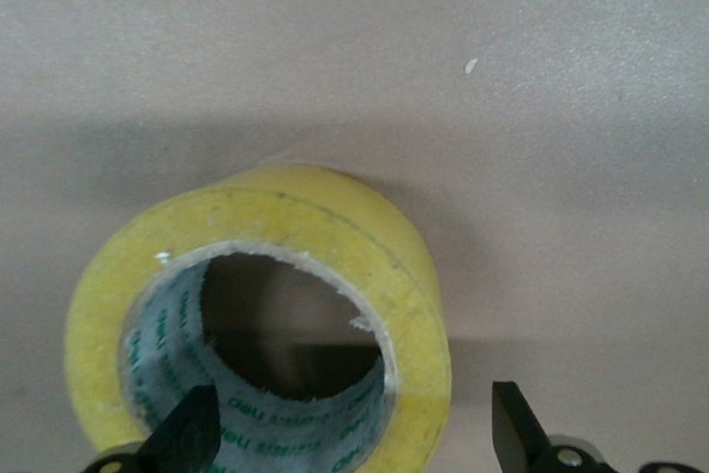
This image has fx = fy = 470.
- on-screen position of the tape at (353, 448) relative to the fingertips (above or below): Below.
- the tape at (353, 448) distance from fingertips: 2.2 cm.
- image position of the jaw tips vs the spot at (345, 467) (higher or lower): Higher.
